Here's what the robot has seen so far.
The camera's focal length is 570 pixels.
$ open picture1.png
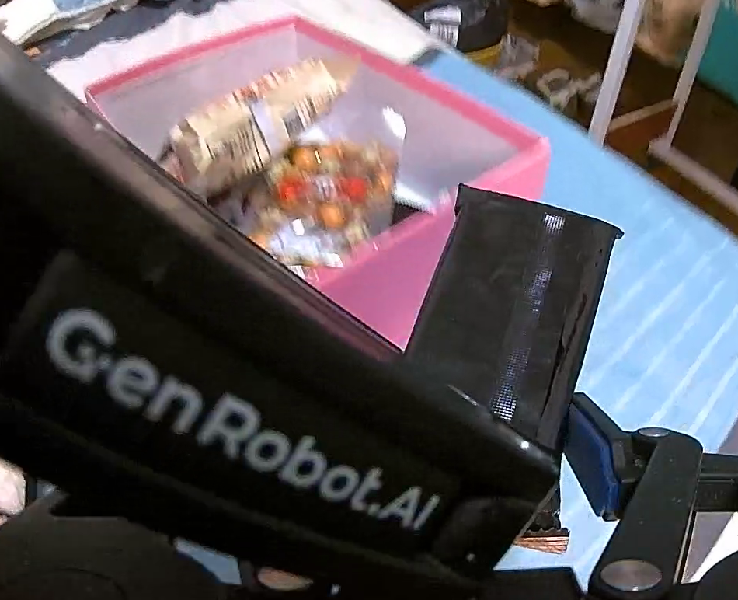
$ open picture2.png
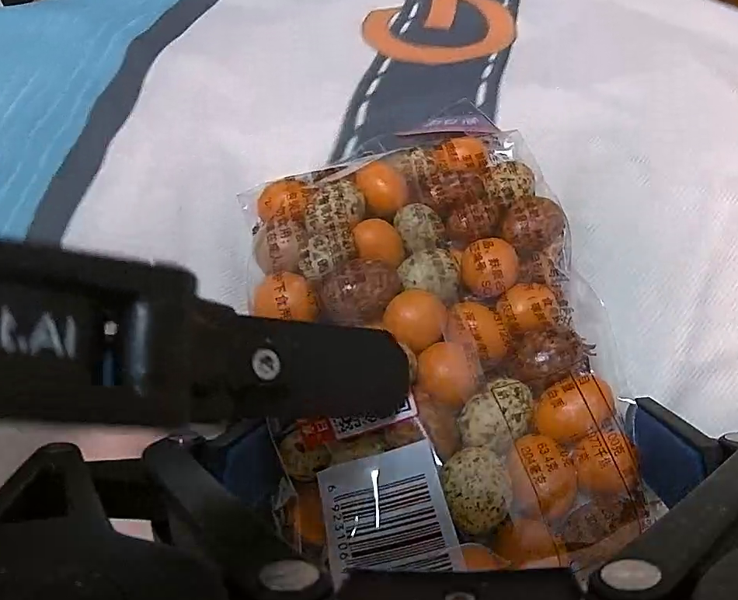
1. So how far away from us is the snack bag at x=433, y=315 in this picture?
I'd estimate 13.2 centimetres.
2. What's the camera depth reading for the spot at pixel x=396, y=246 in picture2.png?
14.5 centimetres from the camera.
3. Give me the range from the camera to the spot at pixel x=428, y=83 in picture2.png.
It's roughly 24.1 centimetres from the lens.
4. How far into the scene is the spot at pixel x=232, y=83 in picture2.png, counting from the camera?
The depth is 26.9 centimetres.
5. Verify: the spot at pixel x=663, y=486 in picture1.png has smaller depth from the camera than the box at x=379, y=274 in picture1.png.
Yes
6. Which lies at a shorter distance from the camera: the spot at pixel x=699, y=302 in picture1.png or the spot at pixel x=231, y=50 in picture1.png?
The spot at pixel x=699, y=302 in picture1.png.
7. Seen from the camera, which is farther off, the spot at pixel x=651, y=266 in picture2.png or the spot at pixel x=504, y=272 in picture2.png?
Farther: the spot at pixel x=651, y=266 in picture2.png
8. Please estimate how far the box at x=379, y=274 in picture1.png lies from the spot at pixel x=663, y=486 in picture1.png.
Looks like 21.5 centimetres.
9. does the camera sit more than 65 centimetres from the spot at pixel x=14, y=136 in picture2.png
No
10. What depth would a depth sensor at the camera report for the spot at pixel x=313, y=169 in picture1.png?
The depth is 38.6 centimetres.
